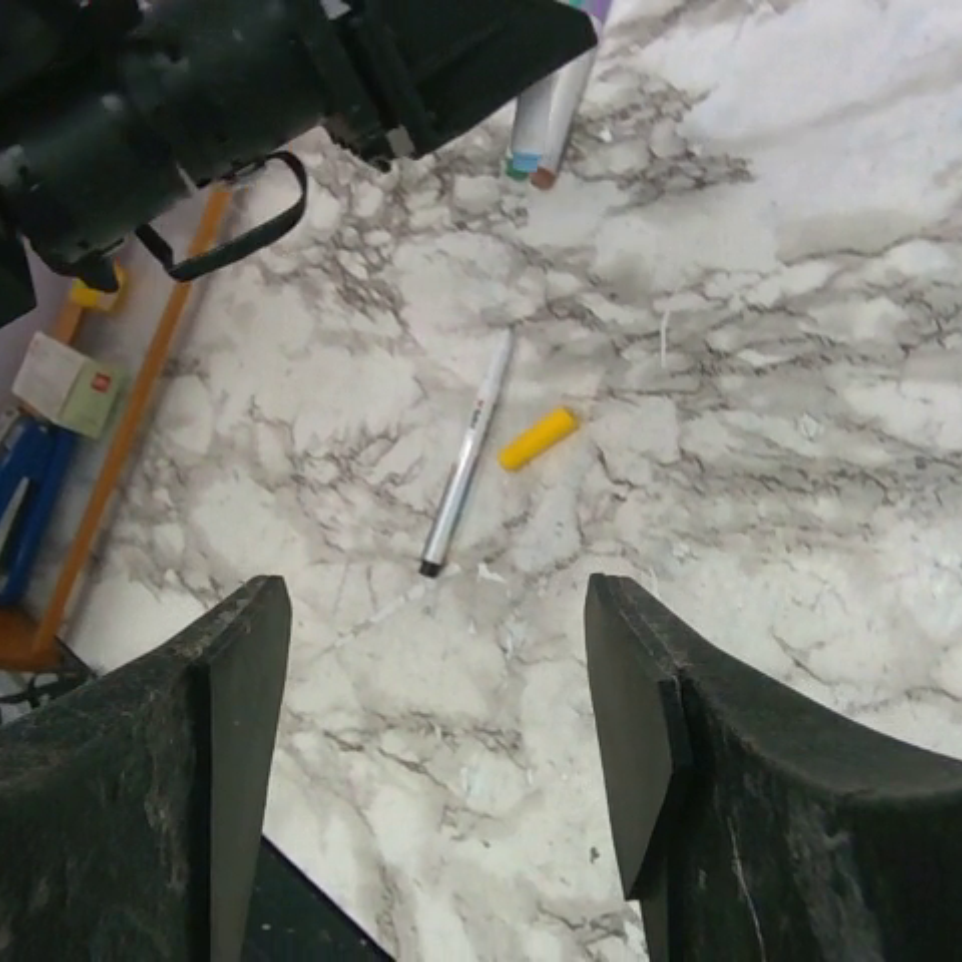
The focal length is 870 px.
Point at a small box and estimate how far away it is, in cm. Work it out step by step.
Pixel: (69, 385)
Opposite edges: (50, 421), (81, 356)
Size in the image = sqrt((81 - 50)**2 + (421 - 356)**2) = 72 px
True size ~ 5.4 cm
Distance = focal length * true size / size in the image = 870 * 5.4 / 72 = 65.2 cm
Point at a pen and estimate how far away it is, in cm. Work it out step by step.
Pixel: (451, 502)
Opposite edges: (426, 576), (511, 330)
Size in the image = sqrt((511 - 426)**2 + (576 - 330)**2) = 260 px
True size ~ 12.9 cm
Distance = focal length * true size / size in the image = 870 * 12.9 / 260 = 43.2 cm
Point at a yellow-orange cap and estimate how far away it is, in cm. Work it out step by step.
Pixel: (558, 425)
Opposite edges: (502, 463), (572, 415)
Size in the image = sqrt((572 - 502)**2 + (463 - 415)**2) = 85 px
True size ~ 4.0 cm
Distance = focal length * true size / size in the image = 870 * 4.0 / 85 = 40.9 cm
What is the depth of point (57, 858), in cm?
6.4
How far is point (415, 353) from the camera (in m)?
0.477
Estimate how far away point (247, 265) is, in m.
0.615
